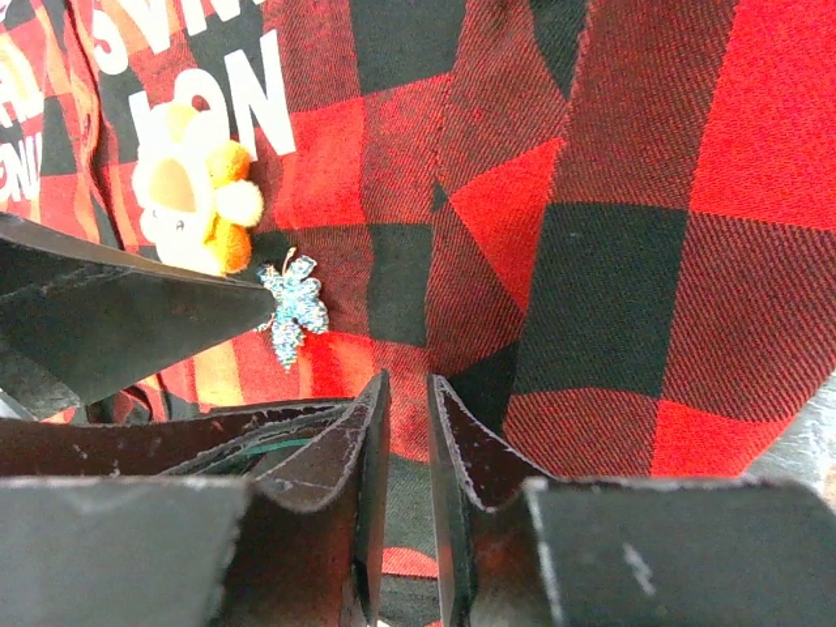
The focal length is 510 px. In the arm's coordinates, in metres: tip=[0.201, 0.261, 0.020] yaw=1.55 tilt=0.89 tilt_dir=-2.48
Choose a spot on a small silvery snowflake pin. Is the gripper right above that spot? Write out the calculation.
Small silvery snowflake pin: pixel (301, 310)
Spot straight below the gripper: (409, 386)
Gap right in the picture ≈ -0.045 m
Gap up in the picture ≈ 0.017 m
Picture right, in the arm's axes = (cos(yaw), sin(yaw)) = (cos(1.55), sin(1.55)) = (0.021, 1.000)
Picture up, in the arm's axes = (-sin(yaw), cos(yaw)) = (-1.000, 0.021)
Move = gap right × picture right + gap up × picture up = -0.045 × (0.021, 1.000) + 0.017 × (-1.000, 0.021) = (-0.018, -0.045) m
Goal = tip + move = (0.201, 0.261) + (-0.018, -0.045) = (0.183, 0.216) m
Distance to move = √((-0.018)² + (-0.045)²) = 0.048 m
Lined up (within 0.02 m)? 0.048 ≥ 0.02, so no
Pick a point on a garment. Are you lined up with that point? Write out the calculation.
Garment: pixel (562, 205)
Spot straight below the gripper: (409, 386)
Gap right in the picture ≈ 0.048 m
Gap up in the picture ≈ 0.052 m
Picture right, in the arm's axes = (cos(yaw), sin(yaw)) = (cos(1.55), sin(1.55)) = (0.021, 1.000)
Picture up, in the arm's axes = (-sin(yaw), cos(yaw)) = (-1.000, 0.021)
Move = gap right × picture right + gap up × picture up = 0.048 × (0.021, 1.000) + 0.052 × (-1.000, 0.021) = (-0.051, 0.049) m
Goal = tip + move = (0.201, 0.261) + (-0.051, 0.049) = (0.150, 0.310) m
Distance to move = √((-0.051)² + 0.049²) = 0.071 m
Lined up (within 0.02 m)? 0.071 ≥ 0.02, so no
